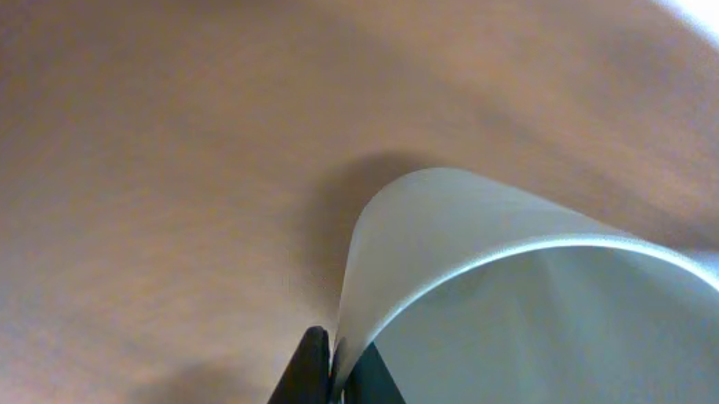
point (175,260) depth estimate (inches) ... 10
farther object (point (363,198) | point (683,0)) ... point (683,0)
camera depth of point (701,63) (inches) ... 13
point (136,351) depth (inches) ... 10
